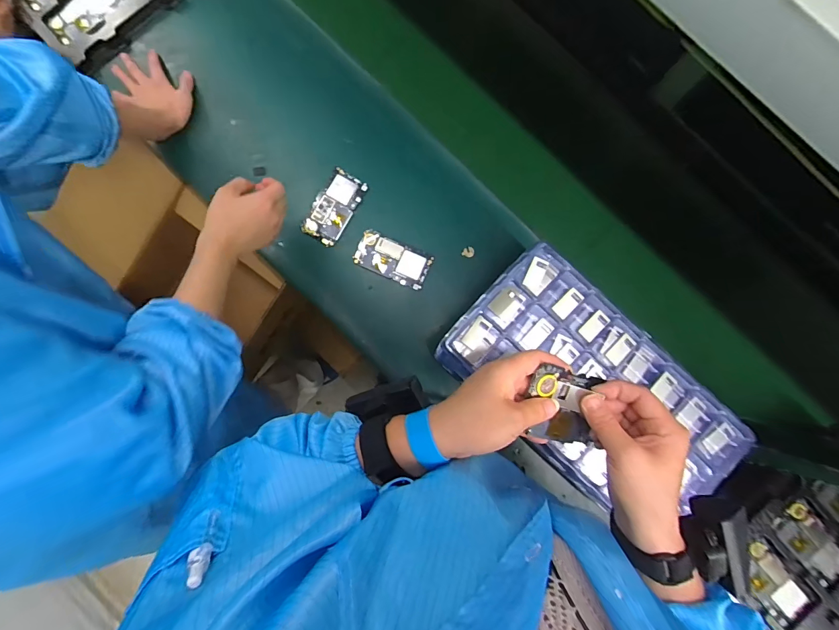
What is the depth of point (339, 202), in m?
0.666
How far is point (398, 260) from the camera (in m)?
0.662
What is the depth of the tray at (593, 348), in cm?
52.5
